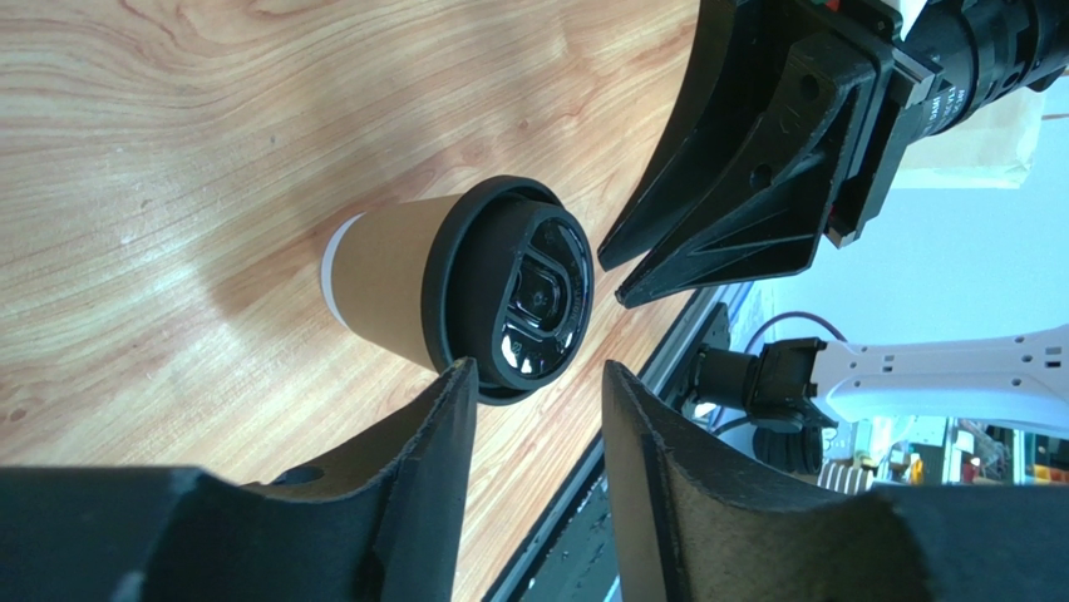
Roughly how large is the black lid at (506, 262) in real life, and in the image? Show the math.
True size: about 8.5 cm
Endpoints: (506, 177), (506, 403)
Size in pixels = 403 - 177 = 226 px
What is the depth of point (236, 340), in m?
0.219
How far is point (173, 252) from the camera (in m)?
0.197
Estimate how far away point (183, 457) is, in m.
0.208
